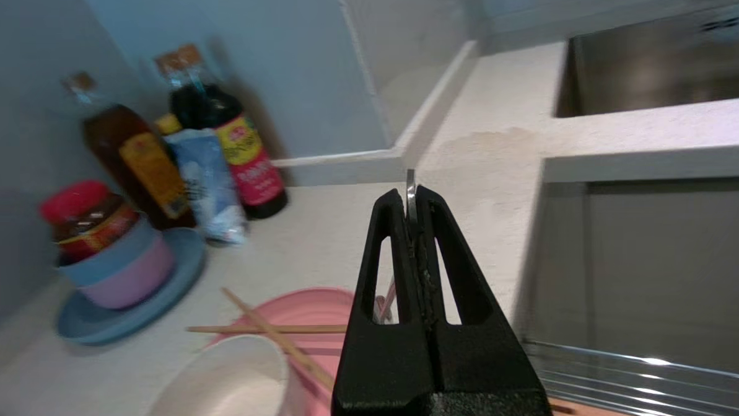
Relative to the camera, pixel (x=107, y=105) sits at a depth of 0.581 m.
Straight-line distance, the pink plate @ (x=289, y=310) to the jar @ (x=91, y=223): 0.277 m.
In camera coordinates, the pink plate @ (x=289, y=310) has a depth of 0.392 m.
Pixel (x=106, y=79) and the cream bowl @ (x=222, y=391) are 0.569 m apart.
Going straight from pixel (x=135, y=227) to pixel (x=374, y=146) covers 0.326 m.
The distance of pixel (x=298, y=85) from pixel (x=657, y=77) is about 0.787 m.
As the crow flies, pixel (x=319, y=338) to pixel (x=107, y=105) is 0.478 m.
The camera is separated from the jar @ (x=91, y=223) by 0.477 m.
